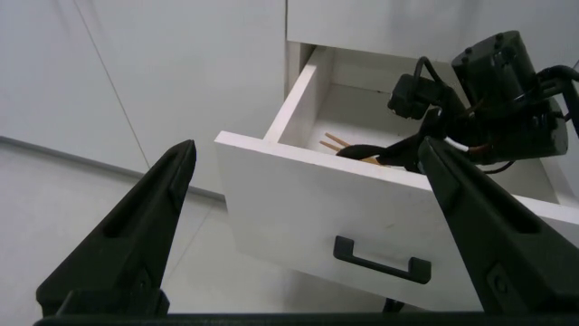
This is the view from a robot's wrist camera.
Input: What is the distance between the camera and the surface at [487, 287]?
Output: The camera is 8.8 centimetres from the surface at [487, 287].
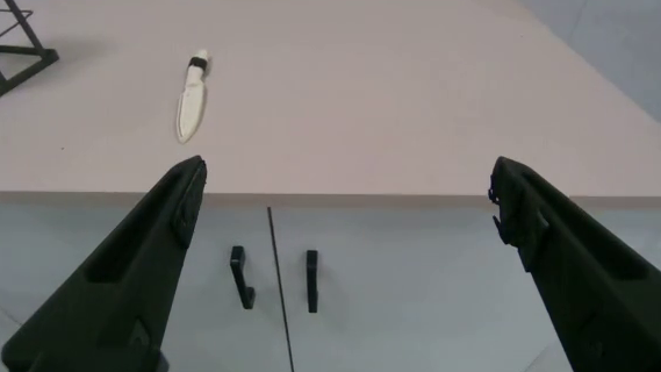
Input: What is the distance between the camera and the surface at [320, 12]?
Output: The camera is 67.4 centimetres from the surface at [320, 12].
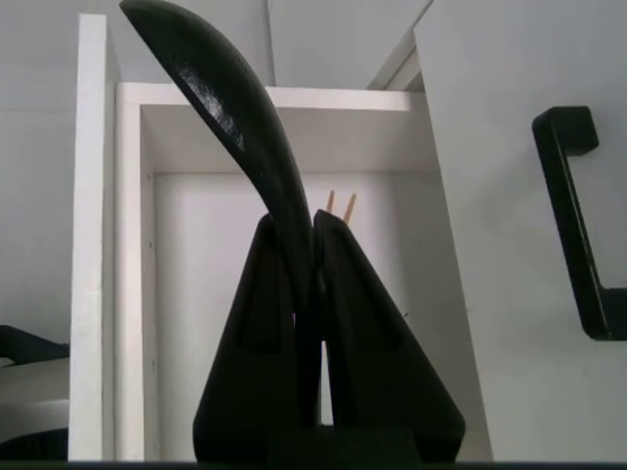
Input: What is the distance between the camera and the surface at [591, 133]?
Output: The camera is 21.2 centimetres from the surface at [591, 133].
